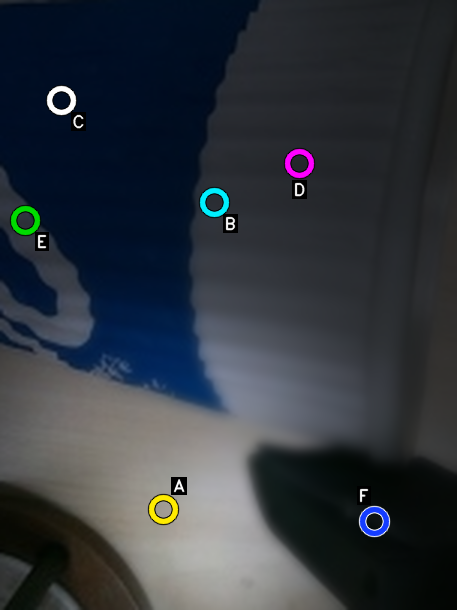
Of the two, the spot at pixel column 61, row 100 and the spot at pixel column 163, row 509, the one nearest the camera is the spot at pixel column 61, row 100.
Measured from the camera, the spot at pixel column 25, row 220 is 7.1 centimetres away.
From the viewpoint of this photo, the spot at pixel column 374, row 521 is 6.9 centimetres away.
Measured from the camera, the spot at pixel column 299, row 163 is 5.9 centimetres away.
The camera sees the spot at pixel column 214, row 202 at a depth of 6.2 centimetres.
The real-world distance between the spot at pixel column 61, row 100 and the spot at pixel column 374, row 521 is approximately 5.6 centimetres.
